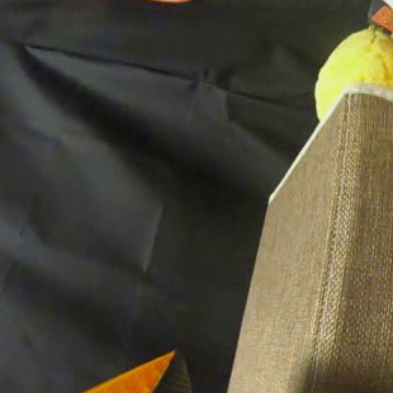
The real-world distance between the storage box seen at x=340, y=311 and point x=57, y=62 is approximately 119.7 centimeters.
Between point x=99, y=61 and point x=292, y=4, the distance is 59.3 centimeters.
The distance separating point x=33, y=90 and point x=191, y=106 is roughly 47.9 centimeters.
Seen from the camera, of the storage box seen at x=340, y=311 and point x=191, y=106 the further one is point x=191, y=106.
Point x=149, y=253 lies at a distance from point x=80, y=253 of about 17.1 centimeters.
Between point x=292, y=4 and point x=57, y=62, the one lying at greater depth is point x=57, y=62.
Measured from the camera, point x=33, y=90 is 112.5 centimeters away.
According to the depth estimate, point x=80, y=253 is 99.2 centimeters from the camera.
